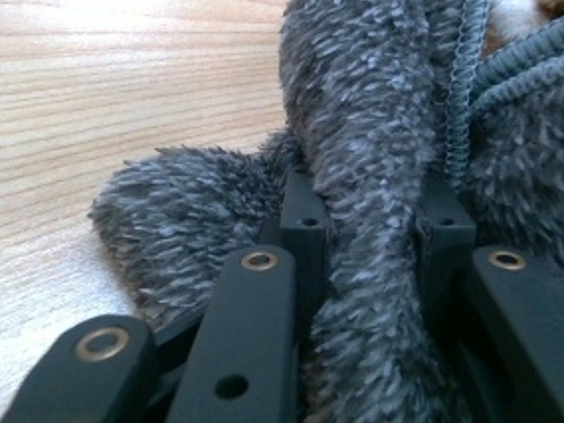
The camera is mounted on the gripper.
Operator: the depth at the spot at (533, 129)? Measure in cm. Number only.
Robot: 7.8
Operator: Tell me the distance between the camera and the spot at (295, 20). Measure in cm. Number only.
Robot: 9.9
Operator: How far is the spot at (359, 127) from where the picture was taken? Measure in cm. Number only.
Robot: 8.9
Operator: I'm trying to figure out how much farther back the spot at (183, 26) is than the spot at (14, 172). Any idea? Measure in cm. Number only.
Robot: 3.8
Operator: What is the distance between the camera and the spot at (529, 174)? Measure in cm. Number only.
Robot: 7.7
